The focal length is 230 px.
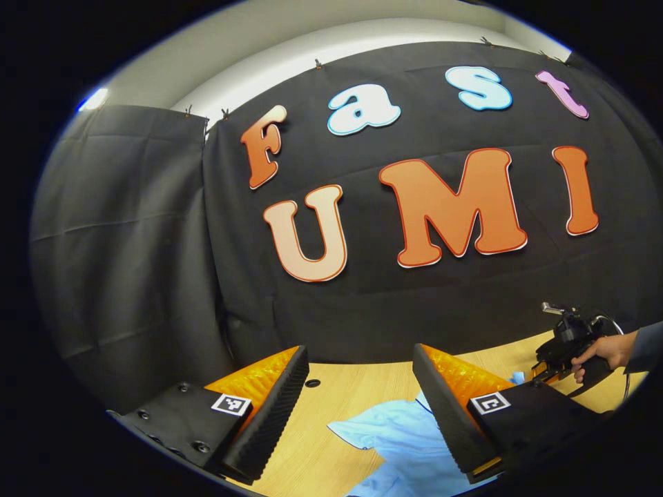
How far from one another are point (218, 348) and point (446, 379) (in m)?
0.845

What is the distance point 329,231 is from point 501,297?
57.2 cm

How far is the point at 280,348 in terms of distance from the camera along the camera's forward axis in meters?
0.798

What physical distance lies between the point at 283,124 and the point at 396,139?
426mm

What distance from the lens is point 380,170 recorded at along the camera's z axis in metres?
0.583

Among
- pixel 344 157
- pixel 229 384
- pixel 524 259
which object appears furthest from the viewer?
pixel 344 157

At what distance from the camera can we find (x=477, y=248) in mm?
500

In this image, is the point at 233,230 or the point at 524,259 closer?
the point at 524,259

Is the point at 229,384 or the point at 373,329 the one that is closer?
the point at 229,384

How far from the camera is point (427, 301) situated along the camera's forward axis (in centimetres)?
58.7

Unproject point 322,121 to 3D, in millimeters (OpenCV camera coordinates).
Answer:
(-43, -479, 627)

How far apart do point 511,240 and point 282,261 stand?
72.2 centimetres

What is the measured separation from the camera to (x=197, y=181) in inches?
32.17

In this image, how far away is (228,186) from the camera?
82.1 centimetres

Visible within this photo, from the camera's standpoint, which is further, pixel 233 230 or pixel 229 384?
pixel 233 230

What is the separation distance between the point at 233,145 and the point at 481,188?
3.116 feet

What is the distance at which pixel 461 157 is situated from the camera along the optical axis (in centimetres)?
48.1

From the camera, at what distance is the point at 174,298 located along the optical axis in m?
0.626

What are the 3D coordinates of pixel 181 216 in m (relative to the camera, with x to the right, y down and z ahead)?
(-0.604, -0.147, 0.731)

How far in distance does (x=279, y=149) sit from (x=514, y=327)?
105.4 cm

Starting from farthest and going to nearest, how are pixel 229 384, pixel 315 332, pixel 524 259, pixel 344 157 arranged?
pixel 315 332
pixel 344 157
pixel 524 259
pixel 229 384

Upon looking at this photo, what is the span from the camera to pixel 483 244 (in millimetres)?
490

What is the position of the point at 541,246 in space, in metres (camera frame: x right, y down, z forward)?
(0.577, -0.011, 0.405)
